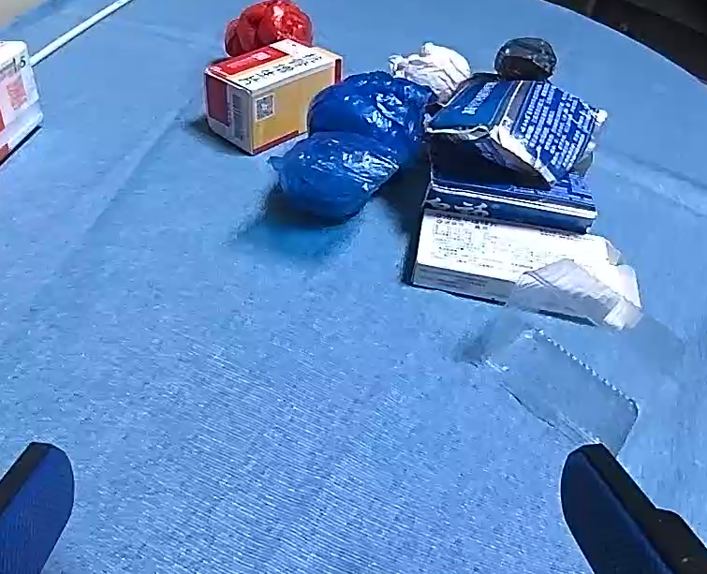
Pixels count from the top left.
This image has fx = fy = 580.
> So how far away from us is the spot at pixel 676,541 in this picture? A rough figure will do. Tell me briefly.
Roughly 0.07 m from the viewpoint.
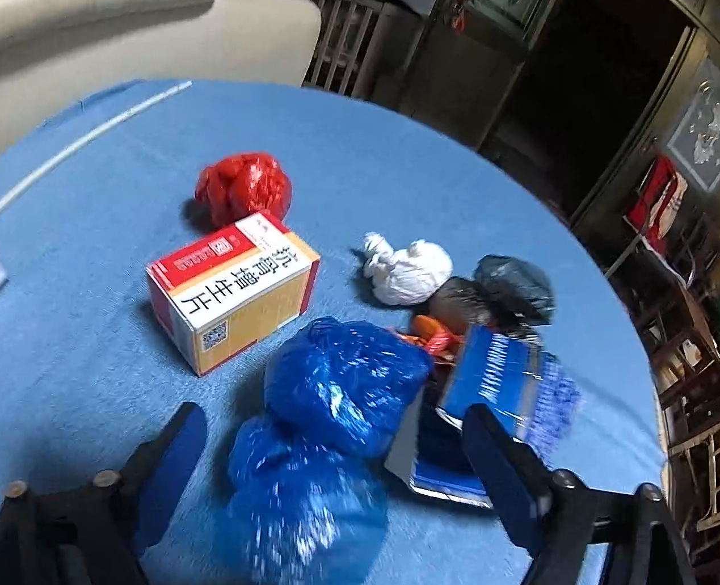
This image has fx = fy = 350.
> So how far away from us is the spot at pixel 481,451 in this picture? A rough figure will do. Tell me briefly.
Roughly 0.09 m from the viewpoint.
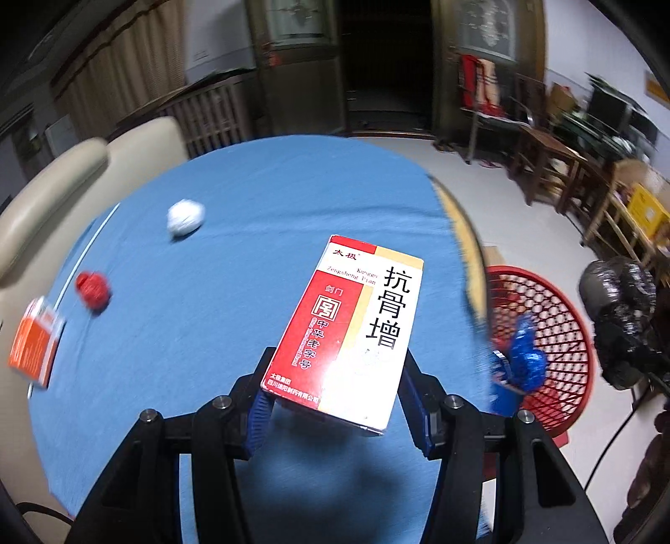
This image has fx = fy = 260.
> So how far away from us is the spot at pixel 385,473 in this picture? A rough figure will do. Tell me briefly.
Roughly 0.14 m from the viewpoint.
